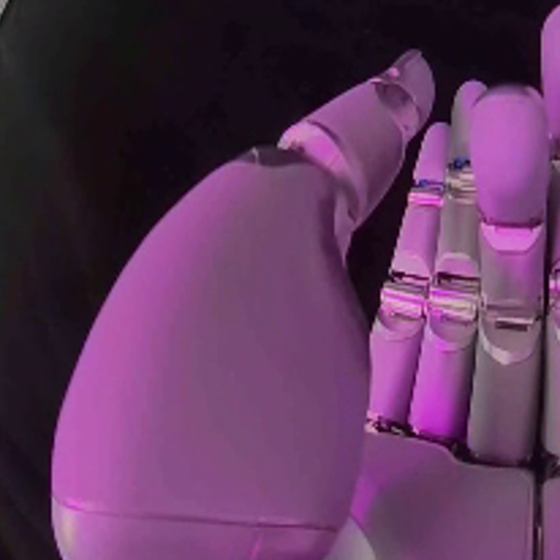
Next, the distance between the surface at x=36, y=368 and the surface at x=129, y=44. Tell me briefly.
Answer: Roughly 65.9 cm.
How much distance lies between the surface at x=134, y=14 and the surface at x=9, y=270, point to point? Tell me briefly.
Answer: About 61.8 cm, straight-line.
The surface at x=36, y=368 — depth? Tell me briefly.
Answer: Around 80.8 cm.
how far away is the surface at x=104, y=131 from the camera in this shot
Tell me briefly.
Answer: About 79.8 cm.
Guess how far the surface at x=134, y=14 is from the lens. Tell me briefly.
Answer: 81.2 cm.
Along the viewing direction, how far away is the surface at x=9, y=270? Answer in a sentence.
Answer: The camera is 86.2 cm from the surface at x=9, y=270.
